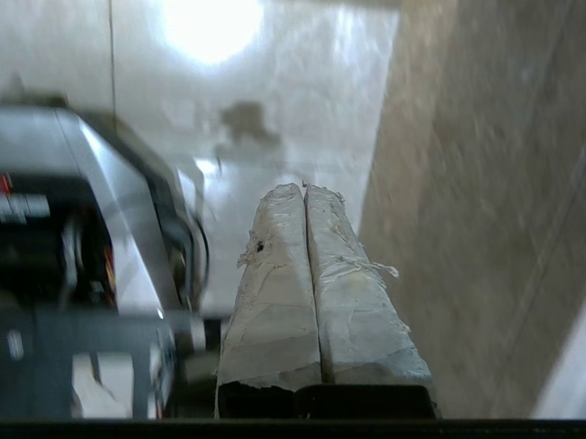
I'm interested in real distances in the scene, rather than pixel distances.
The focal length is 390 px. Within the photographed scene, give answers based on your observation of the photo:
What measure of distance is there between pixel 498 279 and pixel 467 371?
0.150 m

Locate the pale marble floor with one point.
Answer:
[254,152]

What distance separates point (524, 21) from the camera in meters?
0.504

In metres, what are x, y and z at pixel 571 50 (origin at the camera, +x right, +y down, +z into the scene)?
(0.294, -0.180, 0.432)

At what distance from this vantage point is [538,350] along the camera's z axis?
1.491ft

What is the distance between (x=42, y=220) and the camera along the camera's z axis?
659 millimetres

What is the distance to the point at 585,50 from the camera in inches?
16.35

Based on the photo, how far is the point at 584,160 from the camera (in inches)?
16.12

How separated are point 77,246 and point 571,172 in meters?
0.721

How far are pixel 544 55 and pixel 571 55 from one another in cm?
4.0

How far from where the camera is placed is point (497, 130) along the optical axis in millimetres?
550

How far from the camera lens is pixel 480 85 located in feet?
1.942

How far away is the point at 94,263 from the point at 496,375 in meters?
0.656

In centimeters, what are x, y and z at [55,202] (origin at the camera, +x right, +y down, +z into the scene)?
(-41.4, -2.9, 65.5)

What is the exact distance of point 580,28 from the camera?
1.381 feet

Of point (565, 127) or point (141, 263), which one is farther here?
point (141, 263)
